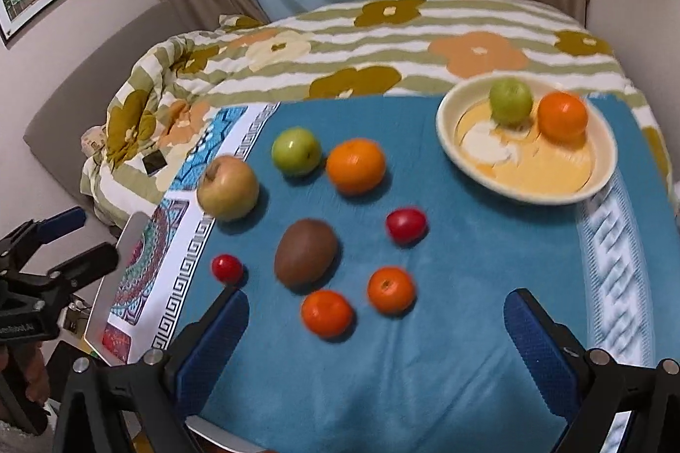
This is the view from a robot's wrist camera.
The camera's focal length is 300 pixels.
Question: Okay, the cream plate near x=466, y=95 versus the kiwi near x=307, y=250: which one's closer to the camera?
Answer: That's the kiwi.

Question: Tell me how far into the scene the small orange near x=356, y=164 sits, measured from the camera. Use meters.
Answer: Approximately 0.273 m.

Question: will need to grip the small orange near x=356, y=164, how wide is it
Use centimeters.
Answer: I'd estimate 5.5 cm.

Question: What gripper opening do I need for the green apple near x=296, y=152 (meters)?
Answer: It's about 0.051 m across.

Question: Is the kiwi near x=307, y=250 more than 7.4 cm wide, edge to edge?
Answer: Nope.

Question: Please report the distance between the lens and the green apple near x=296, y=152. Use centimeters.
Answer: Estimated at 30.0 cm.

